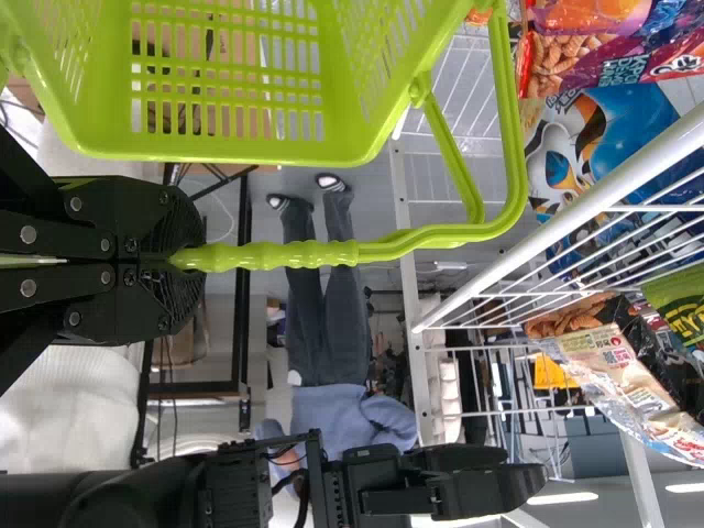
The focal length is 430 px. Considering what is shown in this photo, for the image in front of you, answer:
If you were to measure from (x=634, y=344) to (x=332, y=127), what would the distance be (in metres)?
0.373

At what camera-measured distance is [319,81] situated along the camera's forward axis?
0.350 m

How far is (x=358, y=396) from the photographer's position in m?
1.544

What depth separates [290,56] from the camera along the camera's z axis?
1.152ft

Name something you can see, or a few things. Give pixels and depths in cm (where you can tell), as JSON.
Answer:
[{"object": "basket", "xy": [221, 144], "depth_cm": 29.7}, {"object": "lime-green plastic handle", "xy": [297, 254]}]

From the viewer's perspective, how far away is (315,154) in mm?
324

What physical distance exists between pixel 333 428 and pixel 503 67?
1462 millimetres

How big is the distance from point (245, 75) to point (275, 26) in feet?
0.176

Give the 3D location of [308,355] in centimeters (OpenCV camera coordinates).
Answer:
(-16.1, 36.2, 162.9)

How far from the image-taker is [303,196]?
2135 mm

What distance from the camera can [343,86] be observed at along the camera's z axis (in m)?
0.322

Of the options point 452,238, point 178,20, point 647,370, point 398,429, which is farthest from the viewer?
point 398,429

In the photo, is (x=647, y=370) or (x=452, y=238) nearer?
(x=452, y=238)

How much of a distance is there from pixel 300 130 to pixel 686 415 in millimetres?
479

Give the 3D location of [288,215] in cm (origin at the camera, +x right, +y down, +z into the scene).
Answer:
(-30.3, -21.7, 210.4)

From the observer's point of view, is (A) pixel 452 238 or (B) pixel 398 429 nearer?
(A) pixel 452 238

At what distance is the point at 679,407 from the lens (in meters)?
0.444

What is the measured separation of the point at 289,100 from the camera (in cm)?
34.4
